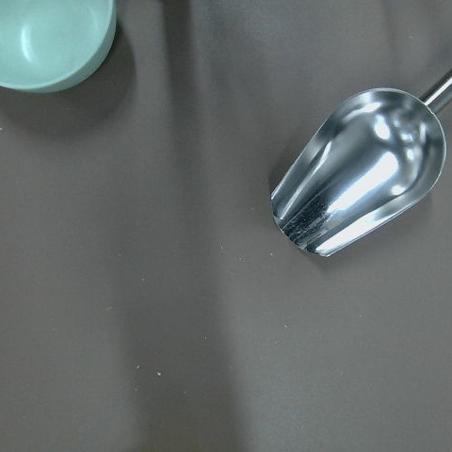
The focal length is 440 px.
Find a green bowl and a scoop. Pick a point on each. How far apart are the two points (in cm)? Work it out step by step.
Green bowl: at (29, 39), depth ≈ 38.9 cm
Scoop: at (360, 169), depth ≈ 36.1 cm
Difference in the image plane ≈ 31.2 cm
Depth difference = 38.9 − 36.1 = 2.8 cm
Straight-line distance = √(difference in the image plane² + depth difference²) = √(31.2² + 2.8²) = 31.3 cm
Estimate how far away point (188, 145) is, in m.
0.39
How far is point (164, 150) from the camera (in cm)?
38.9
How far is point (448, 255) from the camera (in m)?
0.38
